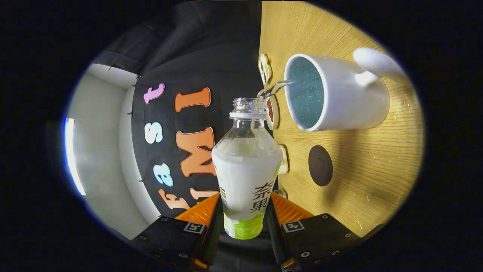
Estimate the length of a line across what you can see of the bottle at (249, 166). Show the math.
True size ~ 5.2 cm
Edges: (216, 173), (281, 161)
Size in the image = sqrt((281 - 216)**2 + (173 - 161)**2) = 66 px
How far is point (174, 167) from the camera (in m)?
0.807
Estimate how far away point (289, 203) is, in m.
0.107
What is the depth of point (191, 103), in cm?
77.4
